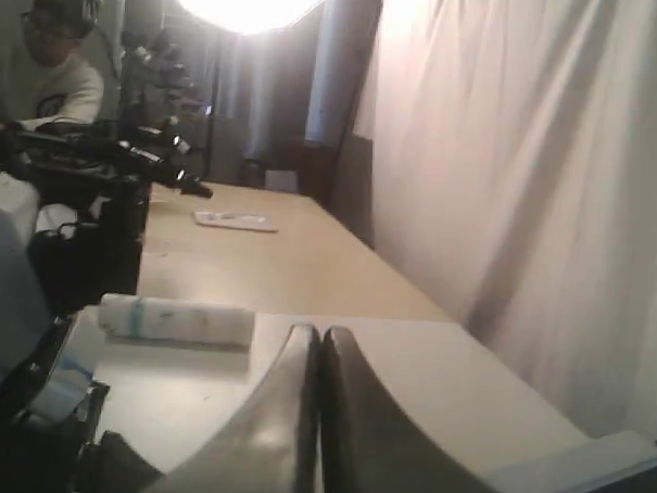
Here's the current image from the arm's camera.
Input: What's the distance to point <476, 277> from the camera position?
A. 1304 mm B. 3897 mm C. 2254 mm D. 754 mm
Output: A
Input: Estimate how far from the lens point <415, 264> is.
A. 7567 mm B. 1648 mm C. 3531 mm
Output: B
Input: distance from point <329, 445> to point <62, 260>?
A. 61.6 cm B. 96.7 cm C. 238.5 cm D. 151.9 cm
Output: D
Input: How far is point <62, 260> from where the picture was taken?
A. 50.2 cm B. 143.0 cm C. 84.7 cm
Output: B
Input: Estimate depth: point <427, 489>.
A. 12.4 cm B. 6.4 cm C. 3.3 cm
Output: B
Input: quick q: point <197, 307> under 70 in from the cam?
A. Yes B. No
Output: A
